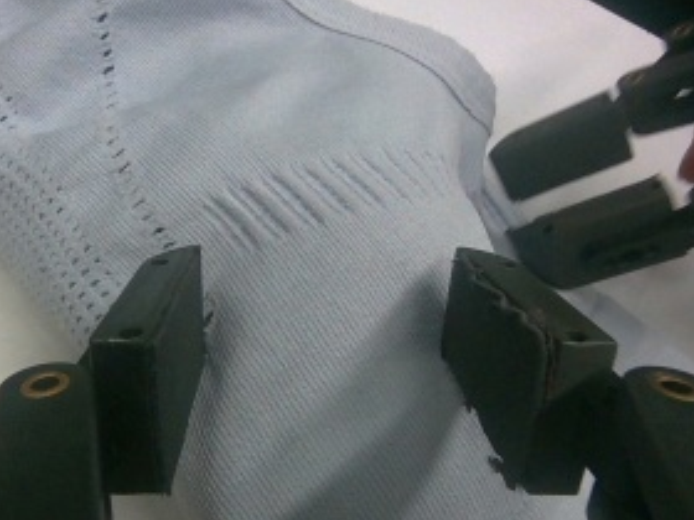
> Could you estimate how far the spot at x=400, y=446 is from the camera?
~0.100 m
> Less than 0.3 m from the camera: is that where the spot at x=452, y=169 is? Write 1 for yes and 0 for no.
1
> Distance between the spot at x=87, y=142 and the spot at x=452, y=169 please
~0.094 m
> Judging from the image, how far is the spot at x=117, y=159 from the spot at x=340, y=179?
~0.056 m
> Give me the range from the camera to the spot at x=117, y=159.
~0.127 m
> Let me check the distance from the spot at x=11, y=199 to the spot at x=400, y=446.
~0.109 m
